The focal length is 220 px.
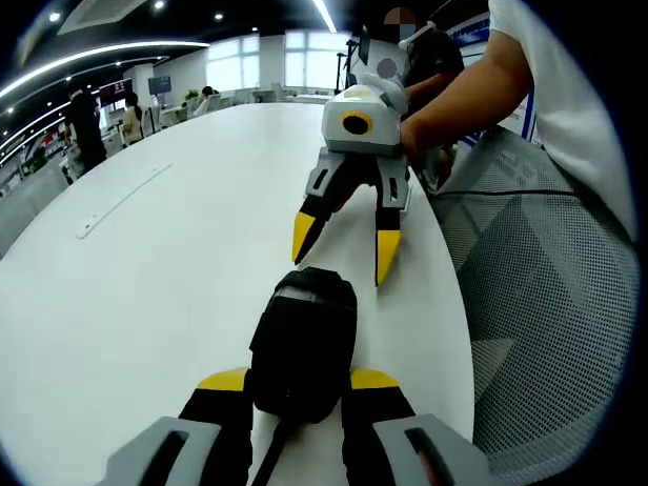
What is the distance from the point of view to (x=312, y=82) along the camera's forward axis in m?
4.472

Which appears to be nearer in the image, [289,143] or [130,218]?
[130,218]

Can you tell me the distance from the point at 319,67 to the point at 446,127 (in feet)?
18.685

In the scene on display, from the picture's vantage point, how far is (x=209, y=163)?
42.7cm

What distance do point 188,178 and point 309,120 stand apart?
596 millimetres

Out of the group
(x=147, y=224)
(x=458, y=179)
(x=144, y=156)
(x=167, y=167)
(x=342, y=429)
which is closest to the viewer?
(x=342, y=429)

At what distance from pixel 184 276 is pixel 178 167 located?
36.7 cm

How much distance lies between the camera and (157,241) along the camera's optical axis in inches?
9.21

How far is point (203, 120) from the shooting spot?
934 millimetres

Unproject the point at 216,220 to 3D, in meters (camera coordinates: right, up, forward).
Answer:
(-0.143, 0.032, 0.271)

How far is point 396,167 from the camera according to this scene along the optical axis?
0.219m

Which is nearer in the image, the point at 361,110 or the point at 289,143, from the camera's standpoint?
the point at 361,110

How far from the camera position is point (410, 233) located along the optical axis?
0.278 metres

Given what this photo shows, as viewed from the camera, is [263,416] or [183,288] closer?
[263,416]

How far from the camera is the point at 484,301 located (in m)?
0.207

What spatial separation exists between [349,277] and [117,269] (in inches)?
11.39

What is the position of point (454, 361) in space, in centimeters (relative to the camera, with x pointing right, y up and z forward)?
(11.9, -10.1, 15.2)

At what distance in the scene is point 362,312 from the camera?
0.187 m

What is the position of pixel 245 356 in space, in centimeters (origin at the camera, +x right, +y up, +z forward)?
(-6.0, -8.7, 14.8)

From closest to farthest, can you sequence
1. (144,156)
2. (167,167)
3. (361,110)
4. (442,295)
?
(361,110), (442,295), (167,167), (144,156)

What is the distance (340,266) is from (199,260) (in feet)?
0.504

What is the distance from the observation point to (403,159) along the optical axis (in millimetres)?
220

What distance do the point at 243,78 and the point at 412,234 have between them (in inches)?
253.05
